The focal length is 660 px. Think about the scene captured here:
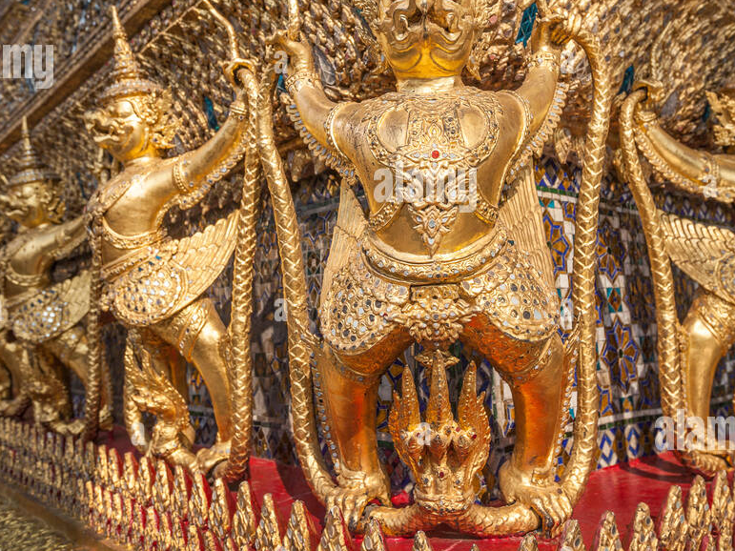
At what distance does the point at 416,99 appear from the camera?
3.54 feet

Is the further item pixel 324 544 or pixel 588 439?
pixel 588 439

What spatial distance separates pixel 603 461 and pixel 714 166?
2.66ft

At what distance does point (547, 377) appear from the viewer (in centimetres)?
112

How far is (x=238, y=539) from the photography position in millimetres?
1097

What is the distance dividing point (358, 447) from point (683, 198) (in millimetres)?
1767

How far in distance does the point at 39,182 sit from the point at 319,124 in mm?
1778

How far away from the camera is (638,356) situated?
1943 millimetres

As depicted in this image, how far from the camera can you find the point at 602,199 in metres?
1.94

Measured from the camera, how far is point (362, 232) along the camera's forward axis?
3.76 ft

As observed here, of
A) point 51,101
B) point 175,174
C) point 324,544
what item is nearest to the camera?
point 324,544

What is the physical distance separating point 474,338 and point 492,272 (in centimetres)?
11

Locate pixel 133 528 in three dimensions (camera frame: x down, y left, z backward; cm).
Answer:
(50, 45, -138)

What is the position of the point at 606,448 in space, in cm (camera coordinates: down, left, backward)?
(46, -64, -174)

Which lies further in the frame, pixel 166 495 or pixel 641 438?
pixel 641 438

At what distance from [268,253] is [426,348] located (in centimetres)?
115

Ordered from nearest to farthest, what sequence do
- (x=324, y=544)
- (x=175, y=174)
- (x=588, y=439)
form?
(x=324, y=544) → (x=588, y=439) → (x=175, y=174)

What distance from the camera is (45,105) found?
3095mm

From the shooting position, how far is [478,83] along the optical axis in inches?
57.4

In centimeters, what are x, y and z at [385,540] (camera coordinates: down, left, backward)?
(45, -3, -115)

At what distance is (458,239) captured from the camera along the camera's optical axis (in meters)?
1.04

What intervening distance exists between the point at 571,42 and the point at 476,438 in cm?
101

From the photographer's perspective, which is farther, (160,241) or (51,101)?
(51,101)
